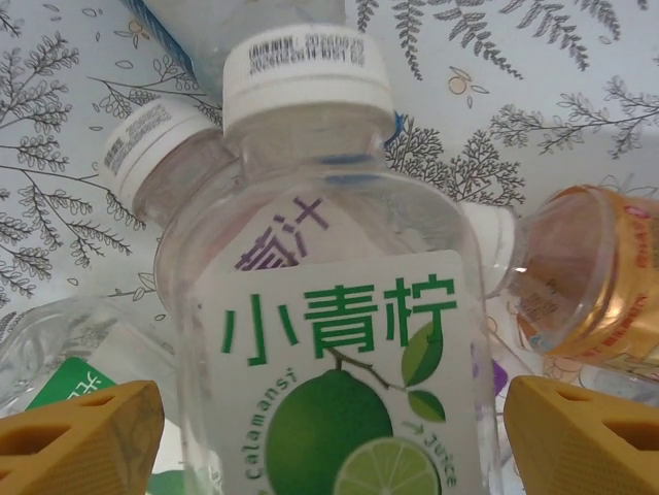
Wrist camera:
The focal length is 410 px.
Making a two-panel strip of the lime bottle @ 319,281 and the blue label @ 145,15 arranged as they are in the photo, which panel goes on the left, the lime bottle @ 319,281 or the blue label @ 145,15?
The blue label

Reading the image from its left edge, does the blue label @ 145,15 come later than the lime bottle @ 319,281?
No

